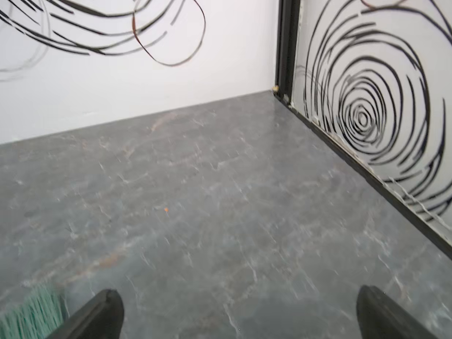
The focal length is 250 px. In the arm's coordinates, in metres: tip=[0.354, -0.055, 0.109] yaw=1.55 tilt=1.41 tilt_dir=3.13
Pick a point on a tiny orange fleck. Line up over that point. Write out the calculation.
Tiny orange fleck: at (166, 209)
Spot straight below the gripper: below the image
Gap right in the image: about -0.083 m
Gap up in the image: about 0.143 m
Image right, in the arm's axes = (cos(yaw), sin(yaw)) = (cos(1.55), sin(1.55)) = (0.021, 1.000)
Image up, in the arm's axes = (-sin(yaw), cos(yaw)) = (-1.000, 0.021)
Move = gap right * image right + gap up * image up = -0.083 * (0.021, 1.000) + 0.143 * (-1.000, 0.021) = (-0.145, -0.080) m
Goal = tip + move = (0.354, -0.055) + (-0.145, -0.080) = (0.209, -0.135) m
Length of the move = sqrt((-0.145)^2 + (-0.080)^2) = 0.166 m
Already lined up (within 0.02 m)? 0.166 >= 0.02, so no
